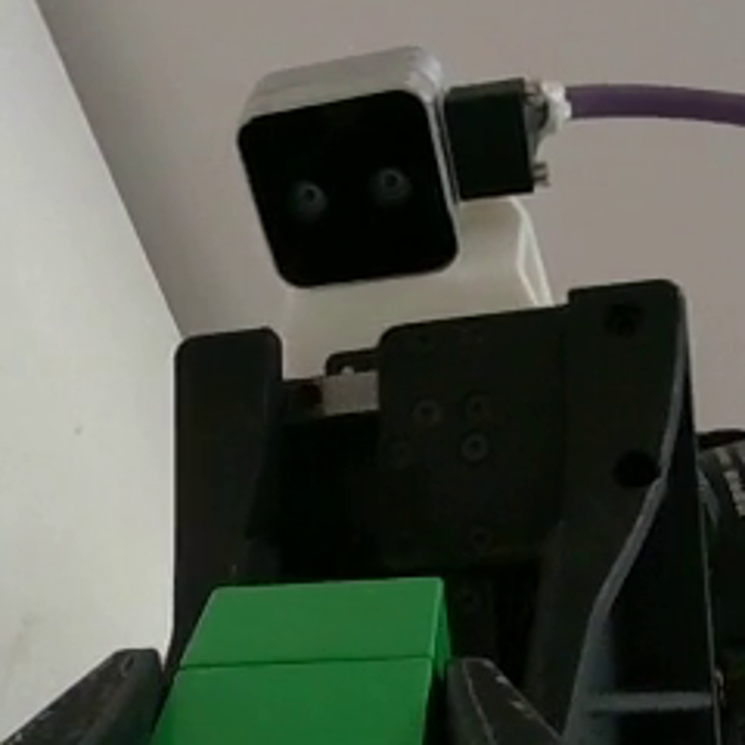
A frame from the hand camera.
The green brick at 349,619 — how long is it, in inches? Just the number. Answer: 1.2
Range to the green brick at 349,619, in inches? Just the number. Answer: 6.1
